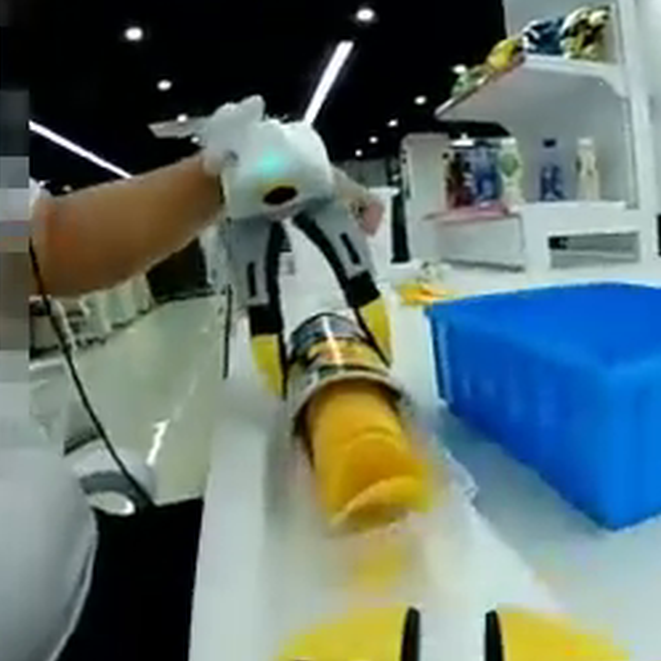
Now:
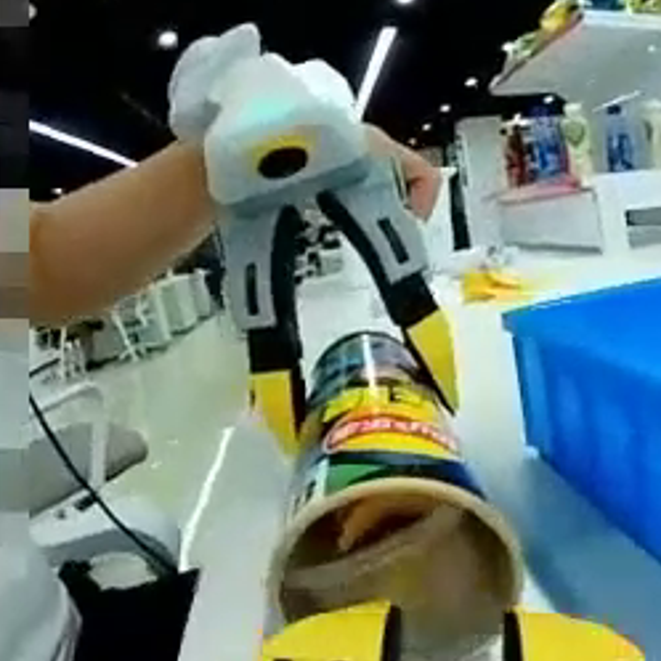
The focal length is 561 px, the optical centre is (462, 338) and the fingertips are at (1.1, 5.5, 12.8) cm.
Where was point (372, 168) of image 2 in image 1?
[336, 200]
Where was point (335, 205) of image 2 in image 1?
[309, 222]
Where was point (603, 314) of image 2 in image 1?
[505, 312]
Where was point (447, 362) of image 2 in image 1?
[385, 332]
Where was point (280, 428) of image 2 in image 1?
[272, 375]
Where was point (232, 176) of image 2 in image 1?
[244, 201]
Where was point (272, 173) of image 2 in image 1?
[271, 202]
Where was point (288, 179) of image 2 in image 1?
[281, 205]
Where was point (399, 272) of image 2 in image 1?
[354, 270]
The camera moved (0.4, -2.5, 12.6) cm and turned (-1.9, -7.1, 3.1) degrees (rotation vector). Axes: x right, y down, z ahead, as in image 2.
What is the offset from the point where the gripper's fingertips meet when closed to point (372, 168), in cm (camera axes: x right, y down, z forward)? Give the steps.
Same point in image 1: (336, 200)
Lens distortion: too large to triangulate
Estimated depth ≈ 26.8 cm
Right of the camera ≈ -4.5 cm
Down from the camera ≈ -8.5 cm
From the fingertips = (right, down, depth) − fingertips = (-4.5, -8.5, 26.8) − (1.1, 5.5, 12.8) = (-5.6, -14.0, 14.0) cm
Between the fingers? no
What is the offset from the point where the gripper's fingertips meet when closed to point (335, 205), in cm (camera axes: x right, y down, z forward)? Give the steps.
Same point in image 1: (309, 222)
Lens distortion: too large to triangulate
Estimated depth ≈ 26.9 cm
Right of the camera ≈ -6.3 cm
Down from the camera ≈ -6.6 cm
From the fingertips = (right, down, depth) − fingertips = (-6.3, -6.6, 26.9) − (1.1, 5.5, 12.8) = (-7.4, -12.1, 14.1) cm
Between the fingers? no
